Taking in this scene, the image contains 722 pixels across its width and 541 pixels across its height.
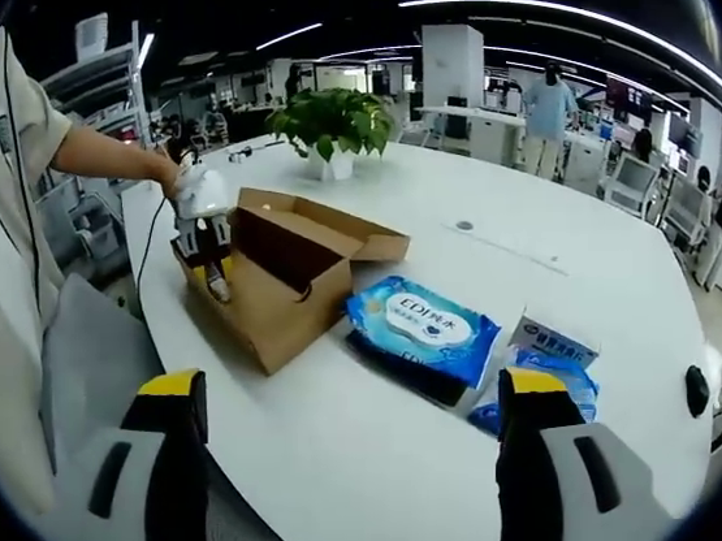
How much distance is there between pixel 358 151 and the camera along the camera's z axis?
745 millimetres

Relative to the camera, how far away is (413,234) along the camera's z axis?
1.773 feet

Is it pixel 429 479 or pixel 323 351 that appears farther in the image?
pixel 323 351

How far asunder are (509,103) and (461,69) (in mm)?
1127

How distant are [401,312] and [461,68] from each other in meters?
5.645

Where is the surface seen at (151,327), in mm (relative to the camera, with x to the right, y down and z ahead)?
(-346, 101, 353)

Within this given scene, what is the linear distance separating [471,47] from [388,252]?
5.758 m

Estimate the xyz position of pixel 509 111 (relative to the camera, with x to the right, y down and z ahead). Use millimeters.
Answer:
(2788, -2886, 3903)

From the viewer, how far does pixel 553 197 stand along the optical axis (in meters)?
0.694

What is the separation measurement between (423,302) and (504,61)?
23.146ft

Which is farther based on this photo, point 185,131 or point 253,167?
point 185,131

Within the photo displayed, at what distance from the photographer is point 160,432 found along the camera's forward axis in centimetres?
5.8

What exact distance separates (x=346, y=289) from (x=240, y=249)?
0.943ft

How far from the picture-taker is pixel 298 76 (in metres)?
4.850

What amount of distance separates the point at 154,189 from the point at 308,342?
47.88 inches

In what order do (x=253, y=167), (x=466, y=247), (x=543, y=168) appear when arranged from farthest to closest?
(x=543, y=168), (x=253, y=167), (x=466, y=247)

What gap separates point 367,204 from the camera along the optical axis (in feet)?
2.164

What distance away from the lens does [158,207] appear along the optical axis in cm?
78.8

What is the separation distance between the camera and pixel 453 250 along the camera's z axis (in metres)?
0.493

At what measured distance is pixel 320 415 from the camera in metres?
0.264

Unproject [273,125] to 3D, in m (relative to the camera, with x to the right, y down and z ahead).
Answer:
(-0.255, -0.424, 0.696)

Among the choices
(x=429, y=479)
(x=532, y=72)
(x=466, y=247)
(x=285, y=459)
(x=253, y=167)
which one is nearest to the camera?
(x=429, y=479)

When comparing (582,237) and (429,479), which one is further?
(582,237)
